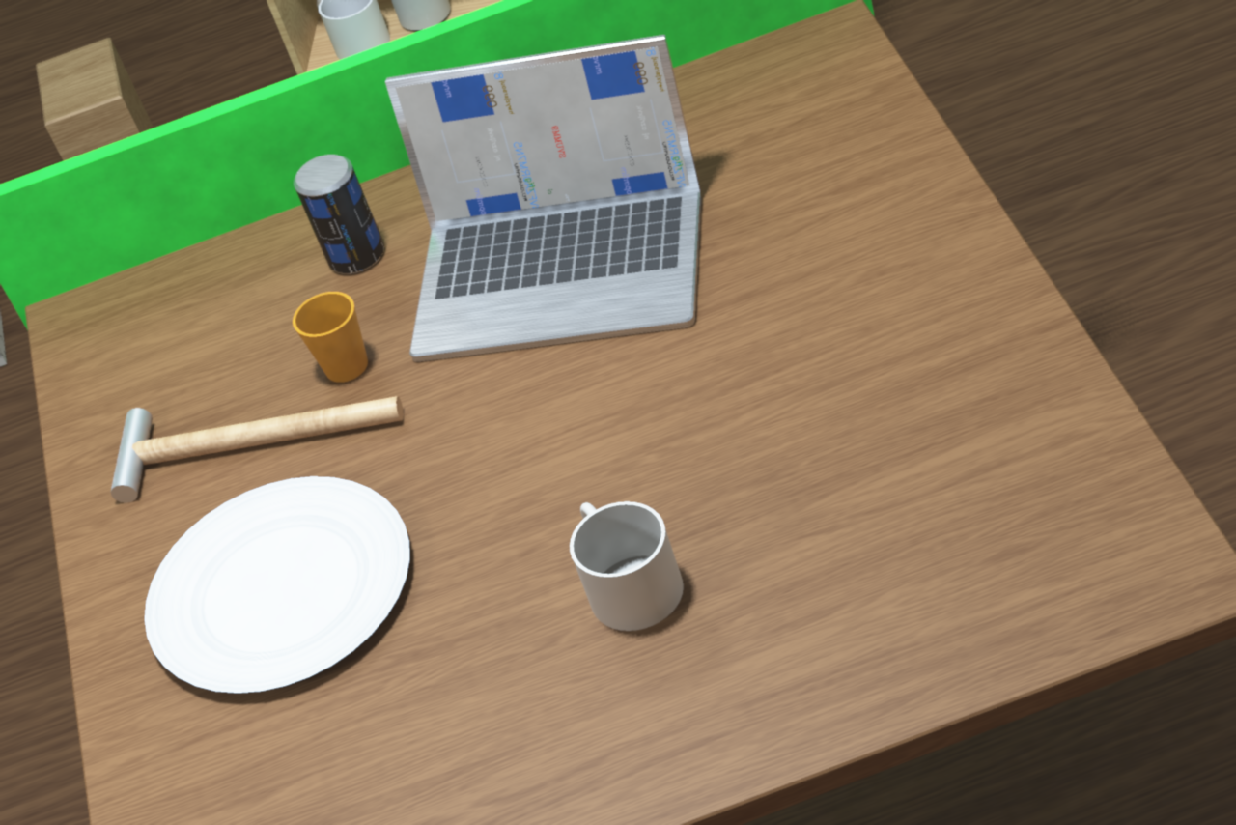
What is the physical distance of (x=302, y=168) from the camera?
95.92 inches

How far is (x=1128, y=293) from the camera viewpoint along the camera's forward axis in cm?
345.0

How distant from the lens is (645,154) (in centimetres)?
240.8

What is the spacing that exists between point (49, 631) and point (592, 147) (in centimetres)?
150.3

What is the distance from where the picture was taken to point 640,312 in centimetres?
231.6

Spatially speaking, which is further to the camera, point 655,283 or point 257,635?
point 655,283

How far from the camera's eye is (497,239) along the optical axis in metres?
2.451

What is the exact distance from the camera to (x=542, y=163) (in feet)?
7.966

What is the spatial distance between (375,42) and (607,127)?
1.061m

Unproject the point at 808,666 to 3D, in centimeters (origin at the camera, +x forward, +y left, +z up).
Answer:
(196.7, -16.5, -22.0)

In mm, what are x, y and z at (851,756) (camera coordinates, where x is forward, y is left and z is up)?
(1891, -194, -287)

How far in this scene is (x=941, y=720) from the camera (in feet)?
6.218

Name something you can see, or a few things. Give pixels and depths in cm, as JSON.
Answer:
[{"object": "can", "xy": [339, 213], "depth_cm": 242.4}, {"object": "plate", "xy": [277, 584], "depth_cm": 217.9}]

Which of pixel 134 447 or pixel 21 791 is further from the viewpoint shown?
pixel 21 791

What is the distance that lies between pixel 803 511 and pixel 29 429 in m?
2.095

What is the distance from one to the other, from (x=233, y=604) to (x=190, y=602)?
4.4 cm

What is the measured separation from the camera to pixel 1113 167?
3654 millimetres

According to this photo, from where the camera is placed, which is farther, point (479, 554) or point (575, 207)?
point (575, 207)
